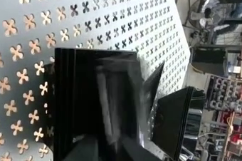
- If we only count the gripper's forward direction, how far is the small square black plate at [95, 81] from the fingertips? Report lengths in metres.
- About 0.013 metres.
